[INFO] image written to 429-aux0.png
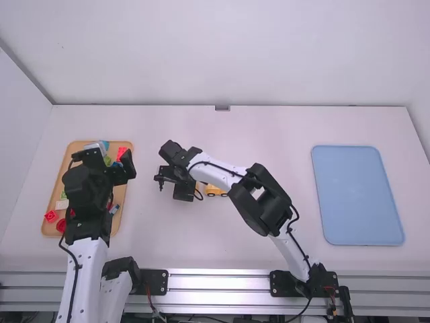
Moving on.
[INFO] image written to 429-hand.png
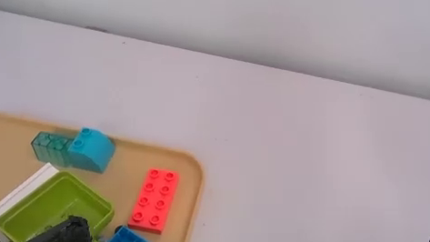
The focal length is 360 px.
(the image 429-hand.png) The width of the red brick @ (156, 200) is 32 mm.
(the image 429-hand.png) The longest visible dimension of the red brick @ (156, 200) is 63 mm.
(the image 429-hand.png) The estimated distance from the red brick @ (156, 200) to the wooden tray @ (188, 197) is 34 mm.
